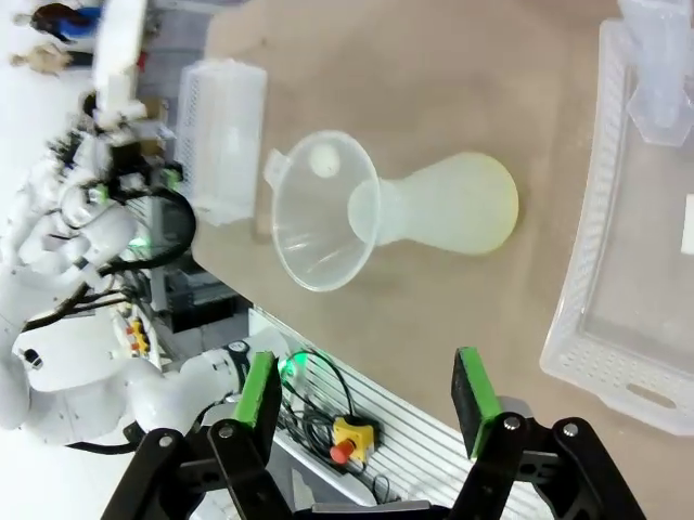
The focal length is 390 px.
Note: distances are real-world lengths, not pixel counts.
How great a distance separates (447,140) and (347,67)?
0.612 feet

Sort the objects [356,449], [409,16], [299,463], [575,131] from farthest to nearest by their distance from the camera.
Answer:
[299,463]
[356,449]
[409,16]
[575,131]

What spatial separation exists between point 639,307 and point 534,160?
172mm

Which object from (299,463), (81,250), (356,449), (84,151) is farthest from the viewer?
(299,463)

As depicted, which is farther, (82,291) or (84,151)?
(82,291)

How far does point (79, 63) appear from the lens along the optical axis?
8.456 feet

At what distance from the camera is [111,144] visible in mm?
491

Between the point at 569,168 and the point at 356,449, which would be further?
the point at 356,449

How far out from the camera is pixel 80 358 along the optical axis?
228.6cm

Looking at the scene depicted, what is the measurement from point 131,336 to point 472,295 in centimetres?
185.5

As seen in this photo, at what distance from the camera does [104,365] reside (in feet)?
7.58

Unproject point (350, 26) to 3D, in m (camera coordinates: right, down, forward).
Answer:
(0.002, -0.326, 0.465)

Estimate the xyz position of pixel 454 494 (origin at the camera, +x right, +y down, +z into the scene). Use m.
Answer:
(0.200, 0.432, 0.635)

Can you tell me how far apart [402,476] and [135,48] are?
157.8cm

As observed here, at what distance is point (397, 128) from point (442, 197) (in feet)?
0.64

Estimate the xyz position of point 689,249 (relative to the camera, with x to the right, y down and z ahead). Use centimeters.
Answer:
(29.4, -1.4, 24.7)

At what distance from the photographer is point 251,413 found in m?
0.11

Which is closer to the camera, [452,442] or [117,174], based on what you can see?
[117,174]

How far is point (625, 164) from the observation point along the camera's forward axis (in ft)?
0.92

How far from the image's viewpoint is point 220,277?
0.82 metres

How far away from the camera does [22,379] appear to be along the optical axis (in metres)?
0.48

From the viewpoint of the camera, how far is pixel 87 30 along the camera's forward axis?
241.5cm

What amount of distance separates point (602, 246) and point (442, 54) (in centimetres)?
26.4
